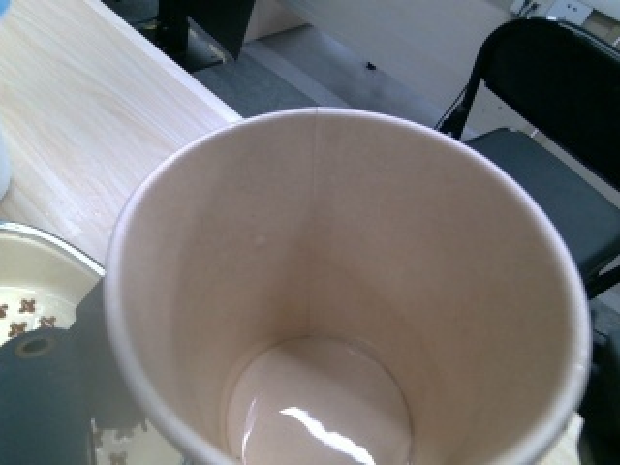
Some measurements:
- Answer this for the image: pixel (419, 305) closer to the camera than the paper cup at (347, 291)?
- yes
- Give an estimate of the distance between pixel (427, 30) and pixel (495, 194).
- 145.9 centimeters
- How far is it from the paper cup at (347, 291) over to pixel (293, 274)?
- 2.1 centimeters
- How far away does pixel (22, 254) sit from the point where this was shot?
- 16.9 centimeters
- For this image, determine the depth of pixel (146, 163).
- 38.3 centimeters
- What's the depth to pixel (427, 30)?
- 136.0 centimeters
